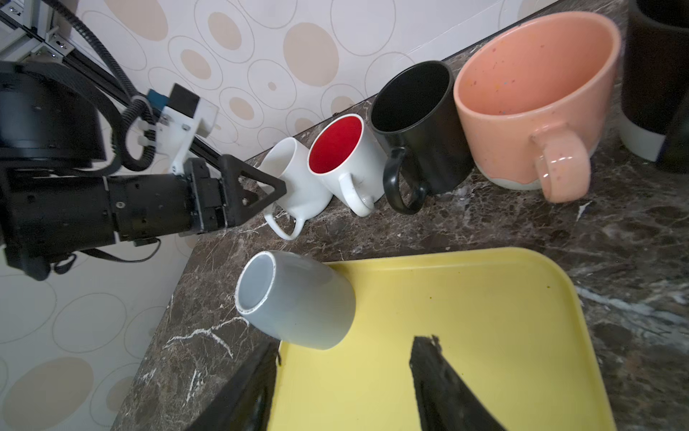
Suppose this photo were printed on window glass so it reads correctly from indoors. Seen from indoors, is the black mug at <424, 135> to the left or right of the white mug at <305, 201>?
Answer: Right
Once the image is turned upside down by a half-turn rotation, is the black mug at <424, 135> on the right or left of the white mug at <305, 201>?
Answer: Left
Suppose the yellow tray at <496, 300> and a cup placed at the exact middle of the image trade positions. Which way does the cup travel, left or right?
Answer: Right
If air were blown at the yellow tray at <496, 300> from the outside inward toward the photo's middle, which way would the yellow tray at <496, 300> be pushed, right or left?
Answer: Left
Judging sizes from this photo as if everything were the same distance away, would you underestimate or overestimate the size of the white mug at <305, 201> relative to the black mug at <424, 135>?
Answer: Underestimate
